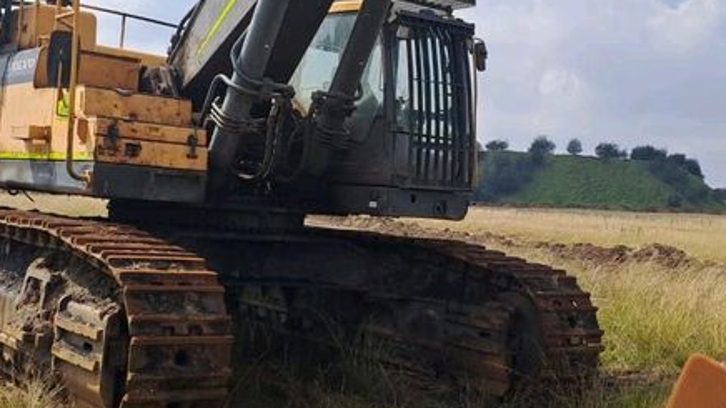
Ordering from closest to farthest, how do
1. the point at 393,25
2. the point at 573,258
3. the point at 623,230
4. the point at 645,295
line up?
the point at 393,25
the point at 645,295
the point at 573,258
the point at 623,230

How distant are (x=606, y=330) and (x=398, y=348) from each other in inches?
123

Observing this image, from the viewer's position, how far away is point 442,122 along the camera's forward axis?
7.62 metres

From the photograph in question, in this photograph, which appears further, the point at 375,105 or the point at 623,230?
the point at 623,230

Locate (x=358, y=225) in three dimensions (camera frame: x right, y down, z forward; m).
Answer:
(-0.09, 0.47, 23.52)

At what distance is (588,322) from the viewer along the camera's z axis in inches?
290

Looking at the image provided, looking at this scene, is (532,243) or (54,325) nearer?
(54,325)

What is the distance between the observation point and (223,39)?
702 centimetres

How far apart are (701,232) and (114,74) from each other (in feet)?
113

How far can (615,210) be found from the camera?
63.4m

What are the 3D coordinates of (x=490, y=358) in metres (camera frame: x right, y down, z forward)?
(0.86, 1.04, 7.26)

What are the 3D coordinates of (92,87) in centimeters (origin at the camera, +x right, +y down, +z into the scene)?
(-175, -75, 684)

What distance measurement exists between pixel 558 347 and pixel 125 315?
289 cm

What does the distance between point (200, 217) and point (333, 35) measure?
5.41 feet

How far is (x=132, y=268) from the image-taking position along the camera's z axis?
5.66 metres

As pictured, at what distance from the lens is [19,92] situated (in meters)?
7.66

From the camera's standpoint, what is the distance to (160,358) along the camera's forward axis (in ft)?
18.0

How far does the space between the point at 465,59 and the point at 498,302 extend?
1.80 m

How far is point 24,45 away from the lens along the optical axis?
8.08 metres

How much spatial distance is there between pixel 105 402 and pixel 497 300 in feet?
9.55

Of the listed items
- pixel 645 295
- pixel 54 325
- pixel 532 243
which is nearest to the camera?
pixel 54 325

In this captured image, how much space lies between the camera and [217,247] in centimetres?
793

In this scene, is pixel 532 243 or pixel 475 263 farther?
pixel 532 243
